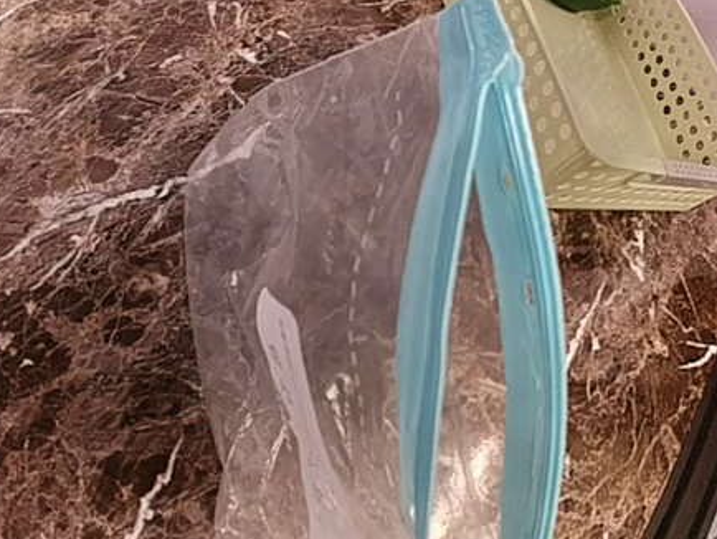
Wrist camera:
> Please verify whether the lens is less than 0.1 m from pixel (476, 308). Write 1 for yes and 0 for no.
0
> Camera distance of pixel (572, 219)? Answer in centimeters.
Pixel (572, 219) sits about 36.3 cm away.
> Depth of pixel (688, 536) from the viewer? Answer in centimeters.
I'd estimate 30.2 cm.
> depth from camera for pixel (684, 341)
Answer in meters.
The camera is 0.361 m from pixel (684, 341).
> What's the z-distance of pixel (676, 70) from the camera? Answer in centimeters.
40.9 cm from the camera.
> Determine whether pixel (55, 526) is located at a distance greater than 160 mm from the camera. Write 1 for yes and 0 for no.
1
